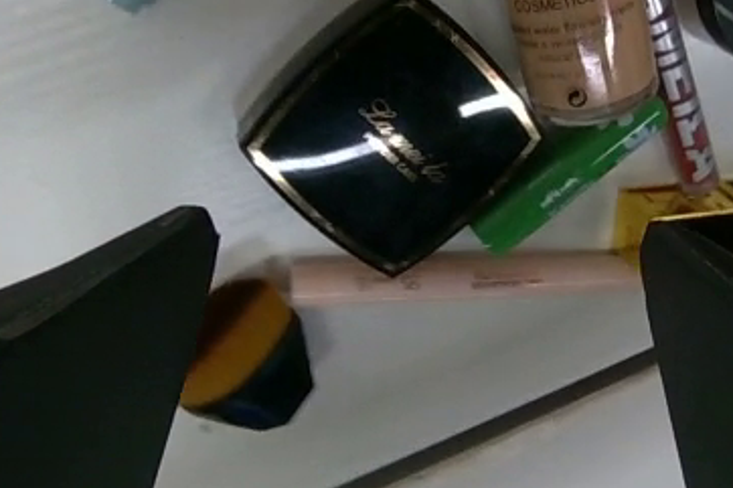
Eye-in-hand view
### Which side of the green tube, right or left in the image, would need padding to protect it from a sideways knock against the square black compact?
left

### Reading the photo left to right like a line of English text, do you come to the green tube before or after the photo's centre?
after

